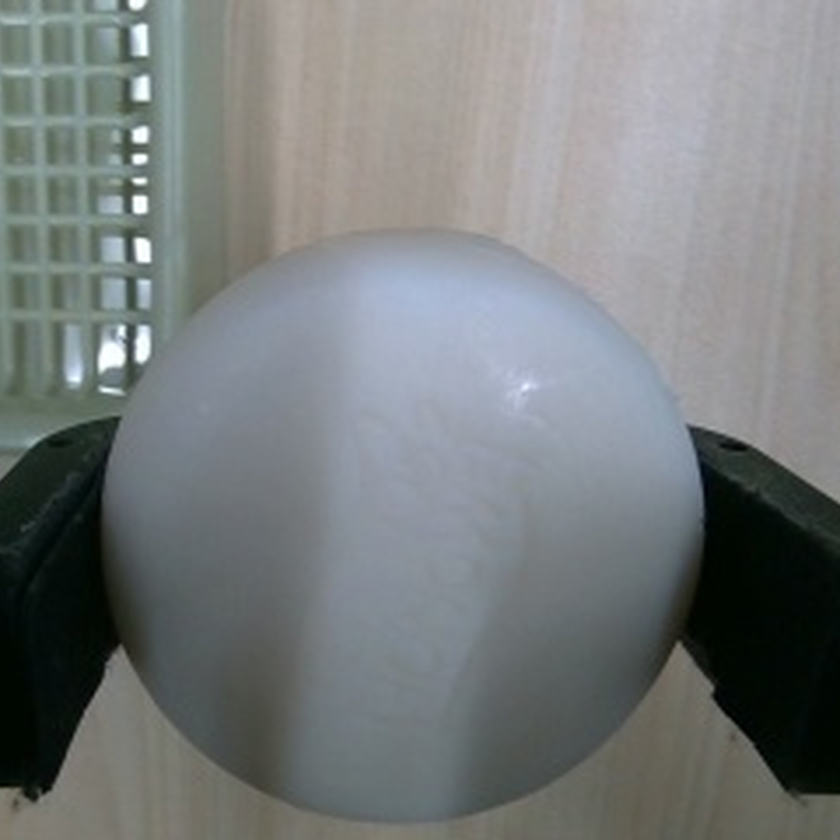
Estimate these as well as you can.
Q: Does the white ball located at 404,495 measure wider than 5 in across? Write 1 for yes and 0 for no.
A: 0
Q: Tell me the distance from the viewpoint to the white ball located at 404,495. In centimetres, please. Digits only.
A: 7.3
